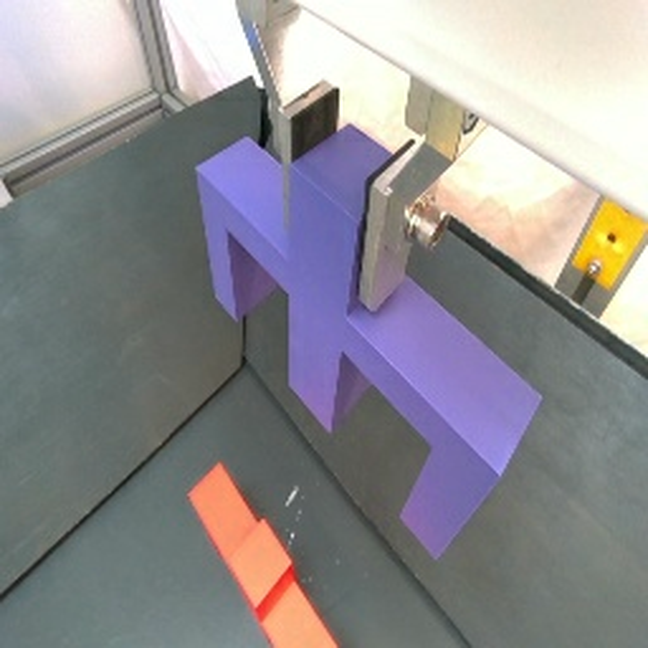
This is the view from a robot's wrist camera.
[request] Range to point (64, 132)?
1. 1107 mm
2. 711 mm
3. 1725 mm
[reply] 2.
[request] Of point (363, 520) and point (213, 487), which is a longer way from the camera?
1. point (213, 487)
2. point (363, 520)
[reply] 2.
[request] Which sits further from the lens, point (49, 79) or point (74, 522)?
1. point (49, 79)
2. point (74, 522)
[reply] 1.
